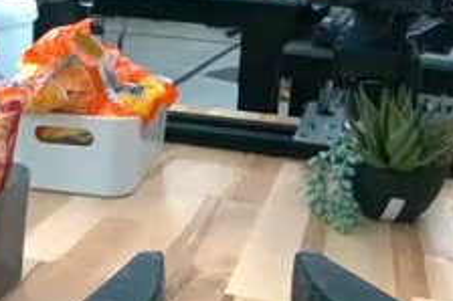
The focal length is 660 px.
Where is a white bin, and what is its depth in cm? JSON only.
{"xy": [100, 168], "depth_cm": 61.8}
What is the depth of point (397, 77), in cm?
67.4
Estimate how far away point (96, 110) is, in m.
0.610
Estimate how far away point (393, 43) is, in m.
0.673
